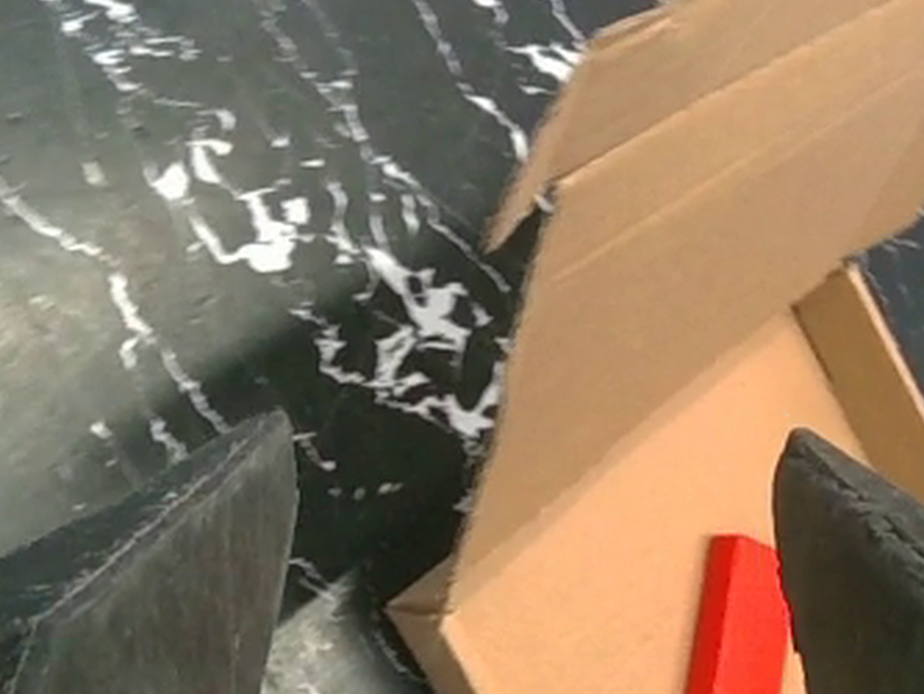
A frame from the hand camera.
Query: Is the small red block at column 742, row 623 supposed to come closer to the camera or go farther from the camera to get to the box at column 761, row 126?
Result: Closer.
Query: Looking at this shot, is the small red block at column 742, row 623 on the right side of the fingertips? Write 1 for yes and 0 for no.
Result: 1
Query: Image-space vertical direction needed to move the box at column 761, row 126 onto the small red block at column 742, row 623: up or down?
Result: Down.
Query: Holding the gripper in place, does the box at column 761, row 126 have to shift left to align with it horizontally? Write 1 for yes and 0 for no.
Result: 1
